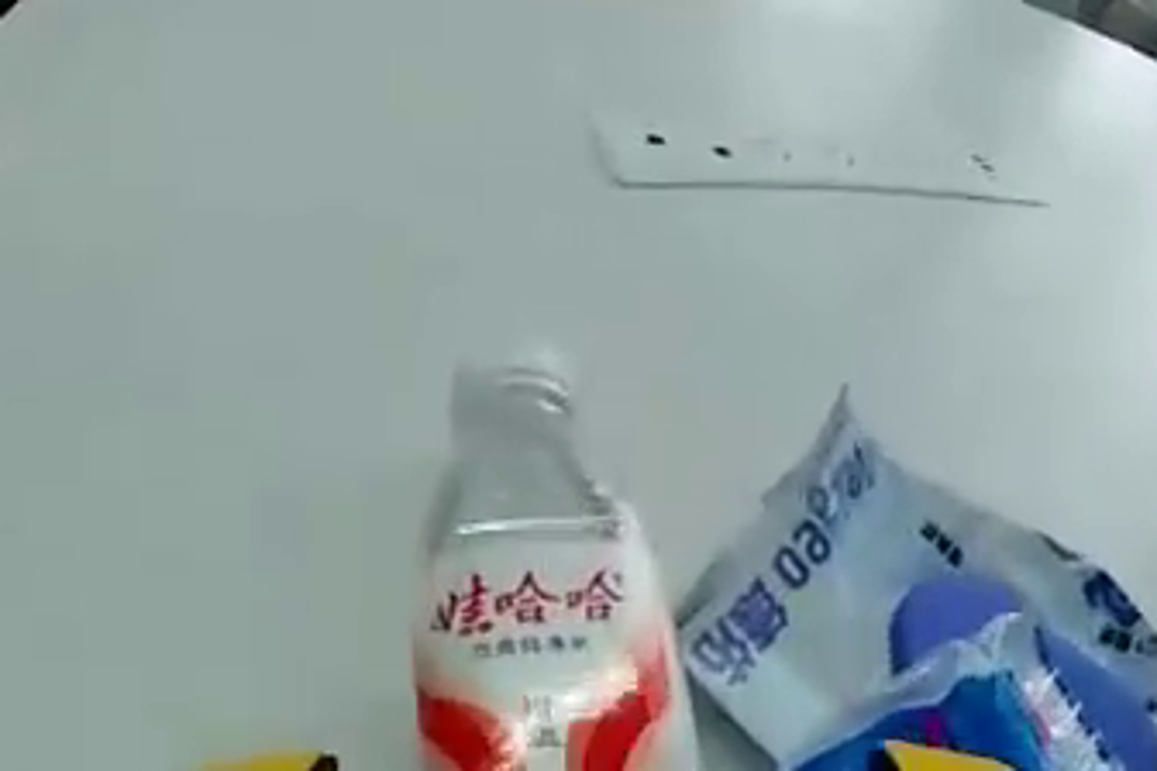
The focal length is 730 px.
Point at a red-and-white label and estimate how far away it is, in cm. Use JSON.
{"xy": [549, 669], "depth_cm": 11.8}
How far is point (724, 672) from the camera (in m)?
0.166
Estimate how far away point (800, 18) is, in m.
0.501
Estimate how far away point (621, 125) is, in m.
0.334
